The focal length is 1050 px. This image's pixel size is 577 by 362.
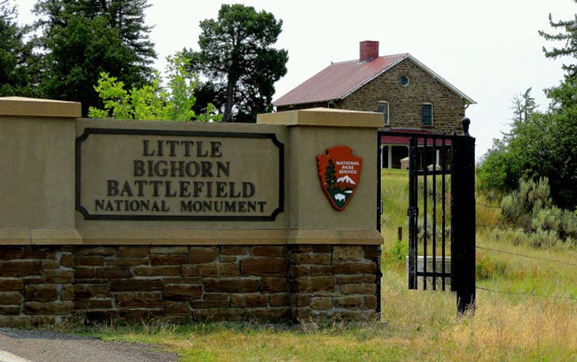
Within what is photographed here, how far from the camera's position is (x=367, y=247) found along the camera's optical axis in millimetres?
12547

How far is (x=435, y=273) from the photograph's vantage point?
13039 millimetres

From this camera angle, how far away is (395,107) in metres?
55.9

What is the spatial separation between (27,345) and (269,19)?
182 ft

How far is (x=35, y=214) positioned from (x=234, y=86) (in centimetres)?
5223

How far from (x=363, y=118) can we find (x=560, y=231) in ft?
57.9

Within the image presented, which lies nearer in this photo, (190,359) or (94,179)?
(190,359)

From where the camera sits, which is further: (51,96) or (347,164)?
(51,96)

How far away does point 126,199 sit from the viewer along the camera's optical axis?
12.0m

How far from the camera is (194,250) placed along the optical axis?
39.8 ft

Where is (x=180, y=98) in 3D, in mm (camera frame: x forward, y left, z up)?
(25797, 2662, 2038)

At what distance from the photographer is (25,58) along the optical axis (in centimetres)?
5962

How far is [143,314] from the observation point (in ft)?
39.5

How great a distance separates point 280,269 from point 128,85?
3926 centimetres

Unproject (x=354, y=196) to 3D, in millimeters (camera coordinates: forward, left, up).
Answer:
(12539, -792, -185)

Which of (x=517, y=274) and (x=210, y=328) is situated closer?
(x=210, y=328)

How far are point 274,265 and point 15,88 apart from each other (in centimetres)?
3691

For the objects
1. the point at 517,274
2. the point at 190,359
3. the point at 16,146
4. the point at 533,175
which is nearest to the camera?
the point at 190,359

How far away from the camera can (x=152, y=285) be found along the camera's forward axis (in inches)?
474

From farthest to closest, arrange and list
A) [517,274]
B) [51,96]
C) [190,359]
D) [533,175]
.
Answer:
[51,96]
[533,175]
[517,274]
[190,359]

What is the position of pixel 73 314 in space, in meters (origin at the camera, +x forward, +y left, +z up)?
(11.69, 2.41, -1.50)

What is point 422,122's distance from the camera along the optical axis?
57.6 m

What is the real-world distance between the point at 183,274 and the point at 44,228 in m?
1.68
